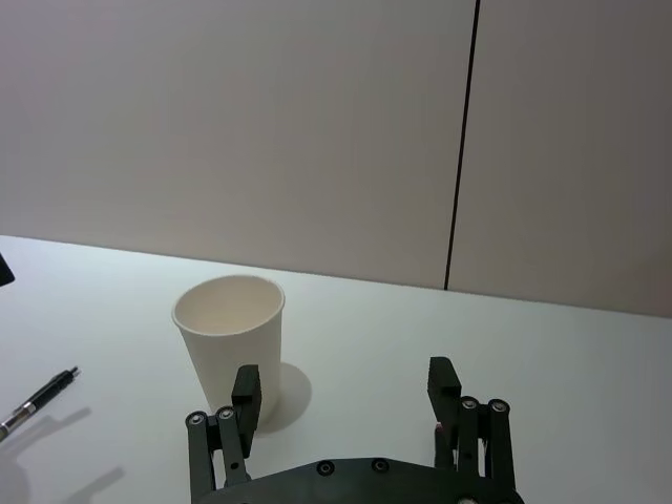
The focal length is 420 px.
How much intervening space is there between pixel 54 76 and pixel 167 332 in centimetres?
38.3

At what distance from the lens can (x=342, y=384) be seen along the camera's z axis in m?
0.410

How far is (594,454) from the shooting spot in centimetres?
33.9

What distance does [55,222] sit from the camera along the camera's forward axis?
2.238ft

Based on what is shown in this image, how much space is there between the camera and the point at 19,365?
0.441 metres

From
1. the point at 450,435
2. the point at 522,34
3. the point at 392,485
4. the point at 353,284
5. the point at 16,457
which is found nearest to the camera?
the point at 392,485

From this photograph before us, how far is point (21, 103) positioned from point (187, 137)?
0.261 metres

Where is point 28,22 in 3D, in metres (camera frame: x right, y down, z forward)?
(-0.387, -0.293, 0.522)

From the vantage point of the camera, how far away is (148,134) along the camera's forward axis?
0.559 m

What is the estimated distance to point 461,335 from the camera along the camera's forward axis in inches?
18.42

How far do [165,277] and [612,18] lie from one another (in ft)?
1.931

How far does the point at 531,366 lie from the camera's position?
1.390 feet

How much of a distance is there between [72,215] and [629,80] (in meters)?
0.761

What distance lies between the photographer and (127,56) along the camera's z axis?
513 millimetres

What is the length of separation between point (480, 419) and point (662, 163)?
1.350 ft

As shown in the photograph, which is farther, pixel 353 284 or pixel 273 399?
pixel 353 284

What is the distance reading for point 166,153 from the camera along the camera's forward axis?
567 mm

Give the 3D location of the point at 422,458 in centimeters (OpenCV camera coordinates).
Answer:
(7.3, 16.9, 33.7)

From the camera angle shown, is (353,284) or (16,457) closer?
(16,457)

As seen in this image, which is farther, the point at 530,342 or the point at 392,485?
the point at 530,342

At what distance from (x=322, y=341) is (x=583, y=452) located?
0.857 feet

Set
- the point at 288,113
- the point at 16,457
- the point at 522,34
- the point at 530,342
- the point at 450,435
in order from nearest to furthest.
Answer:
the point at 450,435
the point at 16,457
the point at 522,34
the point at 530,342
the point at 288,113

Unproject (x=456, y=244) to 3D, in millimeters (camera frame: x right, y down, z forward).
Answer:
(155, -11, 520)
